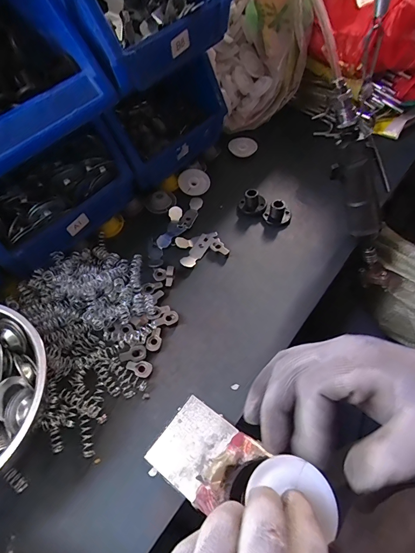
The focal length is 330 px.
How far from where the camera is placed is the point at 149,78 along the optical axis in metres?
0.39

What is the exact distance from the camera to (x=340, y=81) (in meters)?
0.36

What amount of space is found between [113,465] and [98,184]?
0.33 metres

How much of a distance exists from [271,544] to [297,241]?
15.26 inches

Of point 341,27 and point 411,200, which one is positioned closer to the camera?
point 341,27

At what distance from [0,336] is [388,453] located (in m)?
0.33

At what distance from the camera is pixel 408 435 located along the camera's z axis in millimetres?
173

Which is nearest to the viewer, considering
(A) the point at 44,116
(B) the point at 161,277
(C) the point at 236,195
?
(A) the point at 44,116

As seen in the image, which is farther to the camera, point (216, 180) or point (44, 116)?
point (216, 180)

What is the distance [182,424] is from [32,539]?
15.9 cm

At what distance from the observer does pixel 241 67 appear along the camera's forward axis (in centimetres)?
60.2

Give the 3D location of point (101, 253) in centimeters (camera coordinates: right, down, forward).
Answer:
(-14.4, -3.1, 45.2)

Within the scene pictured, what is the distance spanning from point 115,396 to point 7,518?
13.4 centimetres

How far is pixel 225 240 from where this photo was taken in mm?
475

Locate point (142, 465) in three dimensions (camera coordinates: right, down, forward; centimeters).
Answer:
(-6.4, 18.4, 32.5)

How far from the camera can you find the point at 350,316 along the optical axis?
0.58m

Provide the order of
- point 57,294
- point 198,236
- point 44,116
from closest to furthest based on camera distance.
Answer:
point 44,116, point 57,294, point 198,236

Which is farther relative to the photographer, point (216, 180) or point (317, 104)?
point (317, 104)

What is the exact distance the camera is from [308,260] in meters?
0.45

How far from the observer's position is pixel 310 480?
196 millimetres

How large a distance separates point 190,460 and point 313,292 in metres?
0.24

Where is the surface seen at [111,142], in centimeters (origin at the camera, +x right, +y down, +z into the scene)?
(-12.4, -17.3, 42.9)

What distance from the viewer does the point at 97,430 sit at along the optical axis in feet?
1.11
